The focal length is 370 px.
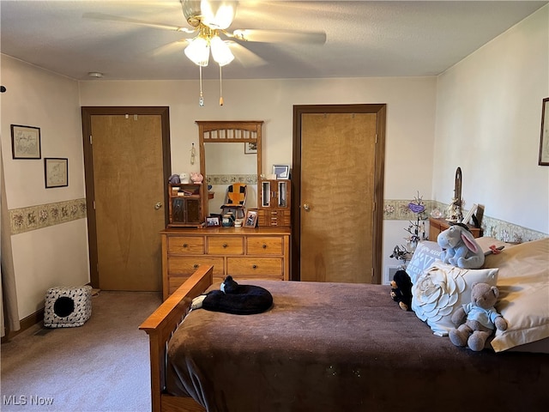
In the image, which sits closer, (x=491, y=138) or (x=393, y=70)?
(x=491, y=138)

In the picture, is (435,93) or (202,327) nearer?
(202,327)

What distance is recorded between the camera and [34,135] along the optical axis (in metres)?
3.38

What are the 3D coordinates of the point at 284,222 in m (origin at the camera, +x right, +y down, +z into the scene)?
(0.11, 0.18, 3.93)

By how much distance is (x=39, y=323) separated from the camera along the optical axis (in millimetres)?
3406

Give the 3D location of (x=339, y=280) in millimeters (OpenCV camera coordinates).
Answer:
(729, 835, 4129)

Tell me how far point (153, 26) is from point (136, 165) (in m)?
2.30

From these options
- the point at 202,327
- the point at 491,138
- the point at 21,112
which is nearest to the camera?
the point at 202,327

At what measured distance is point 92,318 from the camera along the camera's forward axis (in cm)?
349

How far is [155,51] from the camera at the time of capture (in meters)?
2.93

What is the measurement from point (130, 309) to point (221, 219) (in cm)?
130

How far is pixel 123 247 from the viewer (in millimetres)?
4195

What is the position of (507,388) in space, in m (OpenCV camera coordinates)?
(1.01, 0.79, 1.60)

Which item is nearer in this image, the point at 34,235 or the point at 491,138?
the point at 491,138

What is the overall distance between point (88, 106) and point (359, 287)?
3.48 metres

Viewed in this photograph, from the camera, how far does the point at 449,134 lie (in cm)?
352

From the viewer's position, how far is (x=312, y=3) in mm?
2047

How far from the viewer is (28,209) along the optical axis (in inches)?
130

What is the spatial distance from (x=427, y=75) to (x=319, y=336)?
124 inches

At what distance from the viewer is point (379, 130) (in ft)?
12.9

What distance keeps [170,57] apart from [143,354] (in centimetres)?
242

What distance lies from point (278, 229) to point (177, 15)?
2216mm

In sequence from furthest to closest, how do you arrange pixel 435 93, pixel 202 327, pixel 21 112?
pixel 435 93
pixel 21 112
pixel 202 327
